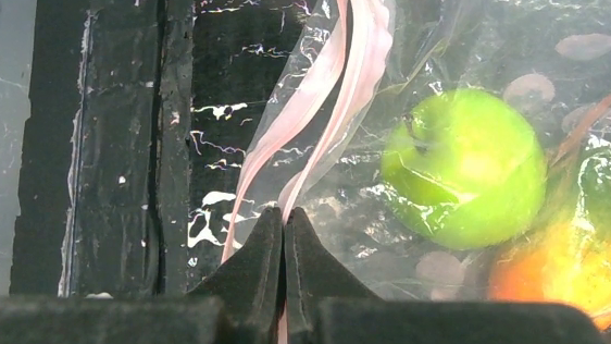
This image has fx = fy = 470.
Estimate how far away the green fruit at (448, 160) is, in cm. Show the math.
True size ≈ 8.2 cm
Edges: (391, 132), (540, 206)
Size in the image = √((540 − 391)² + (206 − 132)²) = 166 px
Distance from the camera = focal length × true size ÷ size in the image = 470 × 8.2 ÷ 166 = 23.2 cm
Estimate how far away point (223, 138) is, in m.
0.343
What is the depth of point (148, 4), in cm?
38.7
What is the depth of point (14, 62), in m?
0.410
